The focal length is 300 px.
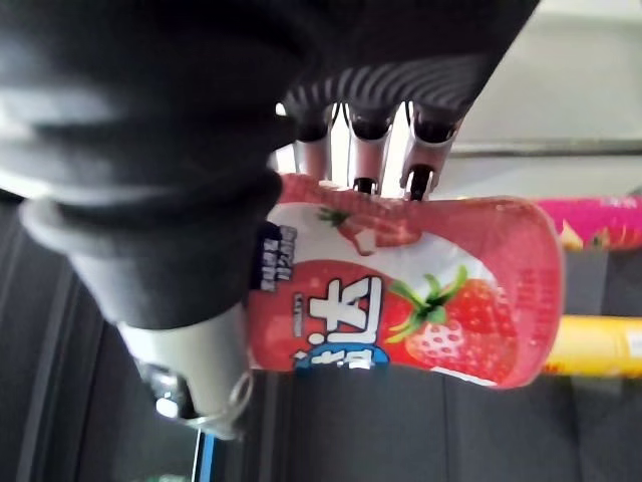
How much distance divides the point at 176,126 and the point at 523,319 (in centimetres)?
10.3

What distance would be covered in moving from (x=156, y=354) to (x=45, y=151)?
45 mm

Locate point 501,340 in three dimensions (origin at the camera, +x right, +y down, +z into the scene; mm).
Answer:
(58, 27, 94)

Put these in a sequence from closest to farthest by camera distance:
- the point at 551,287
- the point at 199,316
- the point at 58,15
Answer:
1. the point at 58,15
2. the point at 199,316
3. the point at 551,287

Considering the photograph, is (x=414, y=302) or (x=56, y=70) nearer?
(x=56, y=70)

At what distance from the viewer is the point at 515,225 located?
0.304 feet

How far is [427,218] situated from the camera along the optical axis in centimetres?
9.7

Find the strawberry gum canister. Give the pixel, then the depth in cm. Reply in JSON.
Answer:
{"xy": [400, 290], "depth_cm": 9.3}

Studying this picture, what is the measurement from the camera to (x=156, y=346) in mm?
67

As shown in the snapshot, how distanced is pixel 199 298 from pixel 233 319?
12 millimetres

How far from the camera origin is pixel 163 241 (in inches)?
2.07

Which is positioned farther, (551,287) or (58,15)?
(551,287)

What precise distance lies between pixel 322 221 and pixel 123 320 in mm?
58

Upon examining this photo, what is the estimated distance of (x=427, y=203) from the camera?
0.10 meters

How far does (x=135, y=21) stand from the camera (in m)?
0.04

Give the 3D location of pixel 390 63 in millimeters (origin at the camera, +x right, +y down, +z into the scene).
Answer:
(17, -42, 68)

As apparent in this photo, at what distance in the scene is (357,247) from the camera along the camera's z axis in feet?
0.31

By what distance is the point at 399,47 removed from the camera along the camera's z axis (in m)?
0.06
